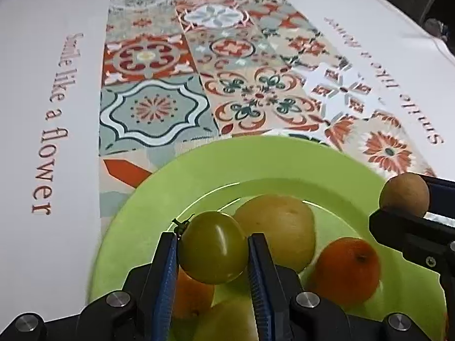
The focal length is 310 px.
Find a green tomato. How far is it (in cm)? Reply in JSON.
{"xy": [213, 247], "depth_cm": 10.4}
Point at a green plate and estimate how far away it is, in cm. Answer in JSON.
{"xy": [160, 195], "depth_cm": 19.0}
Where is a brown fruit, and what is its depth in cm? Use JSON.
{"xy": [403, 192], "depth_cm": 11.4}
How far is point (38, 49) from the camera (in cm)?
33.9
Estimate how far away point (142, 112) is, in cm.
26.6
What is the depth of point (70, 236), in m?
0.189
